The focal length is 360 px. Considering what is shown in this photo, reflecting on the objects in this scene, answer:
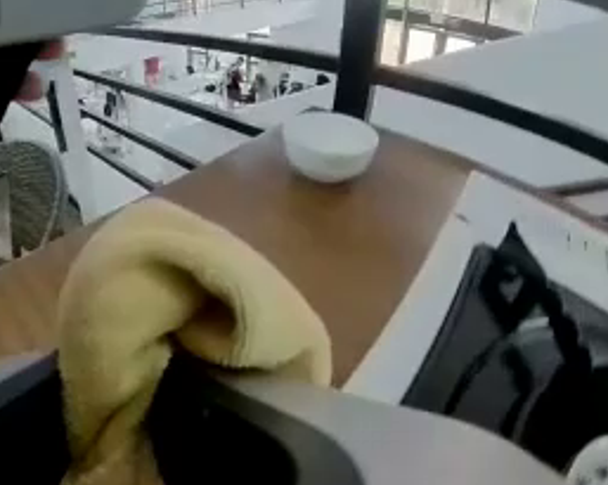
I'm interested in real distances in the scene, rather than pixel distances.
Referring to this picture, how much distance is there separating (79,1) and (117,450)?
139mm

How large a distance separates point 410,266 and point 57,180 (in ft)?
1.57

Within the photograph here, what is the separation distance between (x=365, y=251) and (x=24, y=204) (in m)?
0.63

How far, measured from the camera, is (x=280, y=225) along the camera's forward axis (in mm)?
339

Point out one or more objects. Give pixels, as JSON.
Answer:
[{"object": "bunched cloth", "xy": [183, 289]}, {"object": "portable stove", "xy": [597, 408]}]

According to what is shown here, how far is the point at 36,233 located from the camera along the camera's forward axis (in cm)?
55.7

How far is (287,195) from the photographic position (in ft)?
1.23

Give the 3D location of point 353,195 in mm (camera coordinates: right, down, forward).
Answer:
(52, -47, 393)

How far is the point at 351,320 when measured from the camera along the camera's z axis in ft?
0.91

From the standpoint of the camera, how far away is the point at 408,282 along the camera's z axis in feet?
1.04

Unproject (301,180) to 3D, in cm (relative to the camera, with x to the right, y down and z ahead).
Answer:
(-0.1, -6.5, 39.9)

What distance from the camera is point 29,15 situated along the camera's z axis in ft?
0.22

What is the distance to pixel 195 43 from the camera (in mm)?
729

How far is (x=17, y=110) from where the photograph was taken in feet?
5.03
